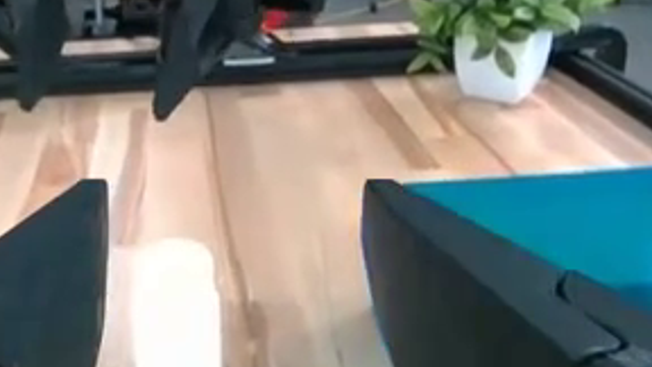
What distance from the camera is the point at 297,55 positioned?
29.62 inches

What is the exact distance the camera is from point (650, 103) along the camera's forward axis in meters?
0.664

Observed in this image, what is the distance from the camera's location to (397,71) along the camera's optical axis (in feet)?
2.516

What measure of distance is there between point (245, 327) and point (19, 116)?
371 millimetres

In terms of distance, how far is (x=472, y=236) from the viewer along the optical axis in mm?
89

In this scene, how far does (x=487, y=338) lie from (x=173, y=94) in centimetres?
26.4

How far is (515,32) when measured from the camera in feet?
2.081

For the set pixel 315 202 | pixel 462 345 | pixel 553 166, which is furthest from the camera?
pixel 553 166

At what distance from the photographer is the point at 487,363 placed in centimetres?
7.8

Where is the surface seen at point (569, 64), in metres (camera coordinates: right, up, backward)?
(0.231, 0.118, -0.760)

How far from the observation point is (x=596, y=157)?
60.6cm

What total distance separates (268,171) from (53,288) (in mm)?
496

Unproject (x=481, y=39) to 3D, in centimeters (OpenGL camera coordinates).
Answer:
(12.7, 12.1, -64.1)

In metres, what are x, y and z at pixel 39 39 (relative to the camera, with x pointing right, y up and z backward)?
(-0.137, 0.068, -0.332)

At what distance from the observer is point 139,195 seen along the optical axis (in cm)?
52.9

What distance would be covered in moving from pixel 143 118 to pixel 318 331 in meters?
0.322

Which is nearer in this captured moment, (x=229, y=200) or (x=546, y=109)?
(x=229, y=200)

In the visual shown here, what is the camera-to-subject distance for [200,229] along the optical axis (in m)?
0.492

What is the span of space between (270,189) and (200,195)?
0.168 ft

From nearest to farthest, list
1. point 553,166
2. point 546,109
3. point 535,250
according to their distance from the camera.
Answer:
point 535,250
point 553,166
point 546,109

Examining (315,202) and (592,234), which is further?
(315,202)

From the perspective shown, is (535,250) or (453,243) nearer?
(453,243)

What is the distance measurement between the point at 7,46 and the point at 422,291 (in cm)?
70.4
